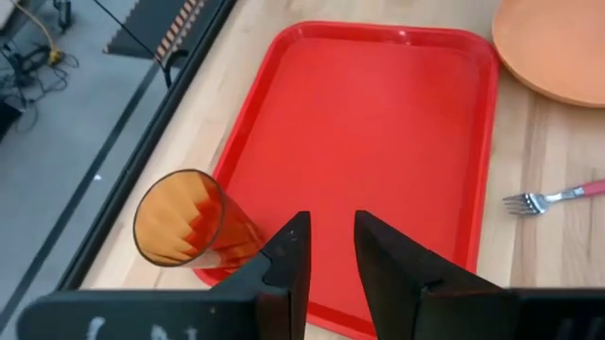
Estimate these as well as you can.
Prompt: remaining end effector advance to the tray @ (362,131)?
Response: 13.6 inches along the approach axis.

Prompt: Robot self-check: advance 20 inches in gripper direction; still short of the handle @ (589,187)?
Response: no

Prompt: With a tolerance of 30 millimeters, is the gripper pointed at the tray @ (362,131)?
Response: no

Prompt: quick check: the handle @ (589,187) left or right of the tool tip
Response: Pretty sure it's right.

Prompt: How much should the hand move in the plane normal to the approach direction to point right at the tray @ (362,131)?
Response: The alignment correction needed for the tray @ (362,131) in the end effector's frame is 2.8 inches to the right and 1.6 inches down.

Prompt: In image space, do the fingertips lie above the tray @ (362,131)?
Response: No.

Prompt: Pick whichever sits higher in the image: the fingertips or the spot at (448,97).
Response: In the image, the spot at (448,97) appears higher than the fingertips.

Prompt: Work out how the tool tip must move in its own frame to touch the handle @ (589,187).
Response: Move 12.5 inches to the right, 3.1 inches down and 9.0 inches forward.

